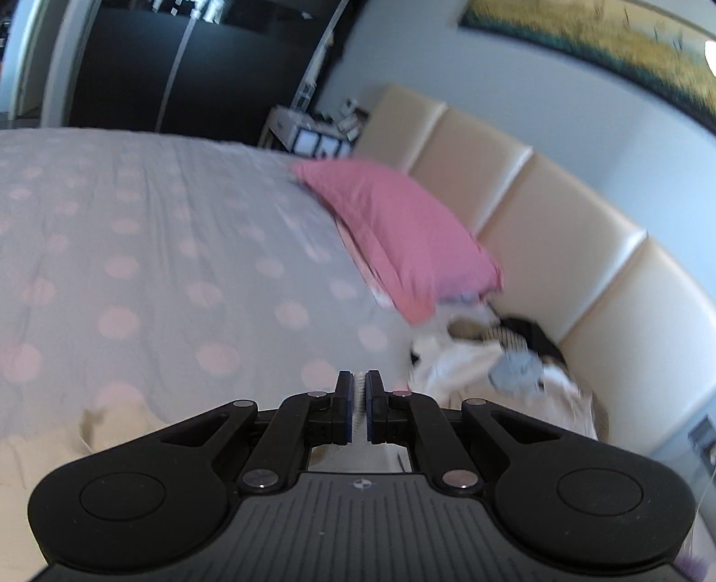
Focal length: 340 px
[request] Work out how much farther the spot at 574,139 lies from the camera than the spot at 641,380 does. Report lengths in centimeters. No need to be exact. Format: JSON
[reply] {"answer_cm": 23}
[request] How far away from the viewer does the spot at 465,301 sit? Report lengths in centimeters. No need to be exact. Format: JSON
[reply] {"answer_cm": 106}
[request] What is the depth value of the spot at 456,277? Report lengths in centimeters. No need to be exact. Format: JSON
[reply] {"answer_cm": 96}
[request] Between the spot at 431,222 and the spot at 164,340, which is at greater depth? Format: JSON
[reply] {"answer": "spot at 431,222"}
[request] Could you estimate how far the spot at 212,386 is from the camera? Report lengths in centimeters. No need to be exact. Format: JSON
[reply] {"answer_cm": 46}
